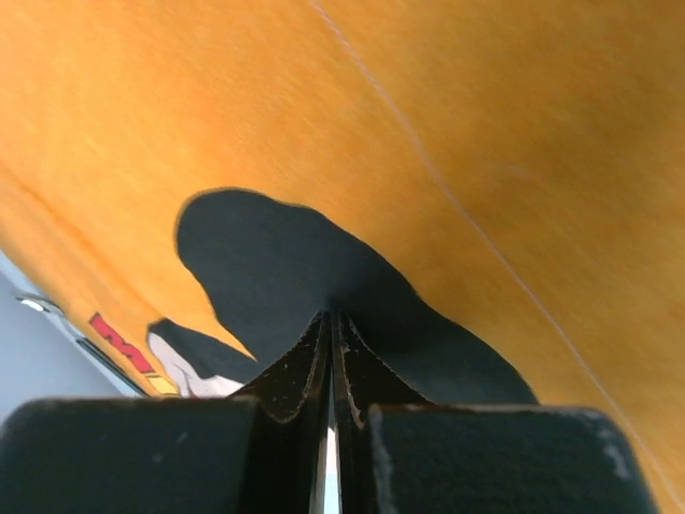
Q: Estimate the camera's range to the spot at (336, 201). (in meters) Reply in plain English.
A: The spot at (336, 201) lies at roughly 0.109 m from the camera.
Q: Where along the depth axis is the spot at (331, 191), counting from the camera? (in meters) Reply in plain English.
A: The distance from the camera to the spot at (331, 191) is 0.108 m.
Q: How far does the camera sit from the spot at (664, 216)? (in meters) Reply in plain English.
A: The spot at (664, 216) lies at roughly 0.066 m from the camera.
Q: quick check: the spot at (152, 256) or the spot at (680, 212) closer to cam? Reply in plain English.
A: In this photo, of the spot at (152, 256) and the spot at (680, 212), the one closer to the camera is the spot at (680, 212).
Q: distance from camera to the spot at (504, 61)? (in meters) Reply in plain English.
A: The spot at (504, 61) sits 0.067 m from the camera.
